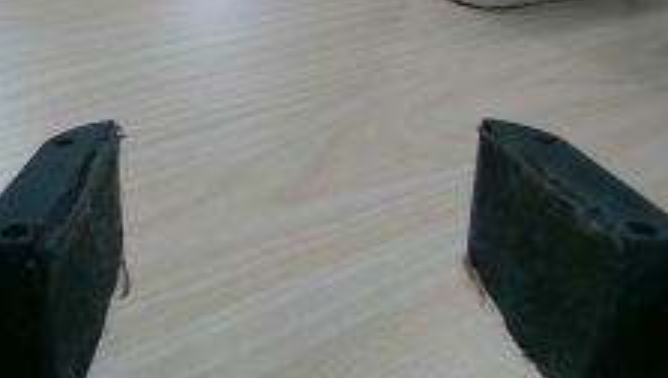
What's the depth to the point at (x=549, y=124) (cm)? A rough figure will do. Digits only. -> 28
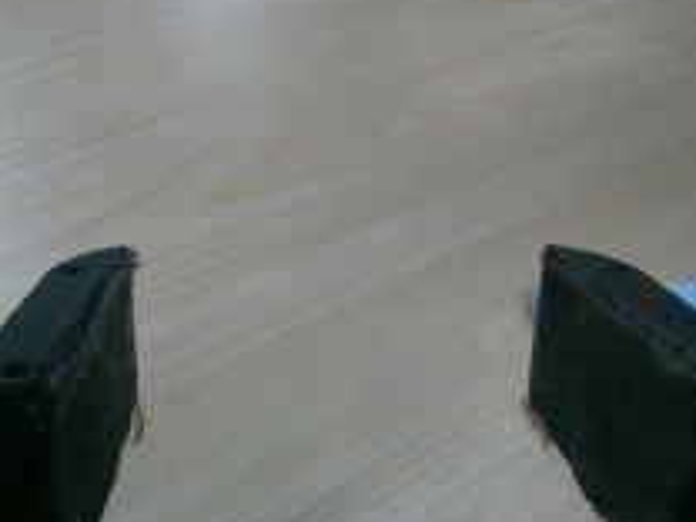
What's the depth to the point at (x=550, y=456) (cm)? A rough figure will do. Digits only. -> 15
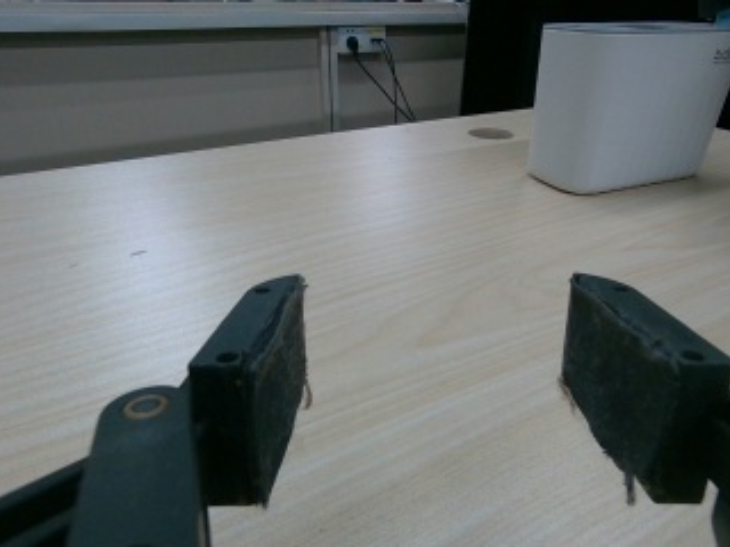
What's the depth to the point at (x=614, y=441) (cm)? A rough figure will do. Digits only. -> 8
